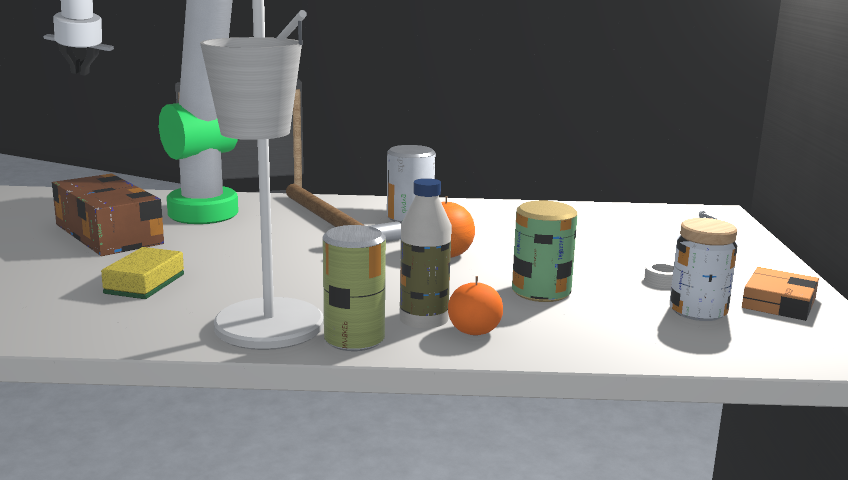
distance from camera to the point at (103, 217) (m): 1.2
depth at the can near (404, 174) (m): 1.4
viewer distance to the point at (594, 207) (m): 1.5
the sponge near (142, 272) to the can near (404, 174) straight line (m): 0.4
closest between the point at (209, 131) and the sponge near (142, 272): sponge near (142, 272)
